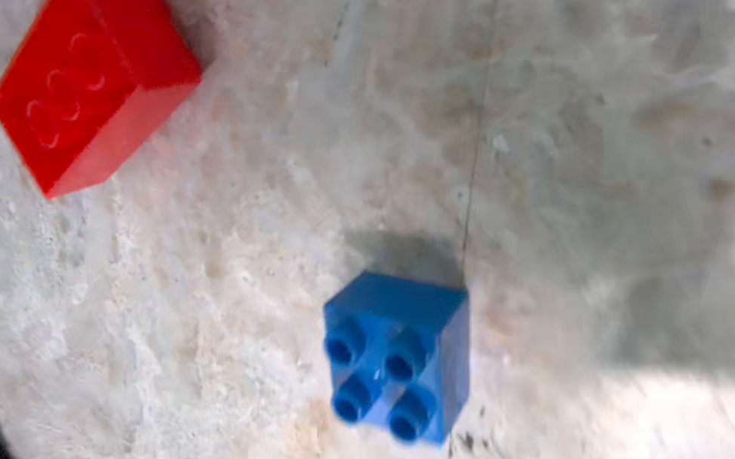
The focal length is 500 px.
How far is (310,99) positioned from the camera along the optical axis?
0.434ft

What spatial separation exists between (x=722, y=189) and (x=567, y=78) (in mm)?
35

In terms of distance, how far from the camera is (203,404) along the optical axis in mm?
214

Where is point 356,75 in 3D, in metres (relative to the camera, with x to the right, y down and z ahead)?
(-0.002, -0.034, 0.122)

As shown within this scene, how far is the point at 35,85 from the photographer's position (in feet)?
0.50

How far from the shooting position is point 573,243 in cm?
10.7

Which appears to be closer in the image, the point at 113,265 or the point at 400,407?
the point at 400,407

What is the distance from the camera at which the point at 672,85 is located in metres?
0.09

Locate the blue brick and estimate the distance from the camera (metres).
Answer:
(395,356), 0.116 metres

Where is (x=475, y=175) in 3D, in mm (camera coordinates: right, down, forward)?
(25, -12, 114)

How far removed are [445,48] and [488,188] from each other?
0.100ft

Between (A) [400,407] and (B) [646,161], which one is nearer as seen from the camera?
(B) [646,161]

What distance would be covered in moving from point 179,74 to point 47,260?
5.65 inches

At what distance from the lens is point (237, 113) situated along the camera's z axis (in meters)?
0.15

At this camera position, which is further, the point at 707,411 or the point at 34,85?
the point at 34,85

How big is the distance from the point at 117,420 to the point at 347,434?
0.481 feet

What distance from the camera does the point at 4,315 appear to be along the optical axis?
287 mm

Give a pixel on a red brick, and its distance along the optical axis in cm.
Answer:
[95,75], 13.8 cm

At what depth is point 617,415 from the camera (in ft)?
0.38
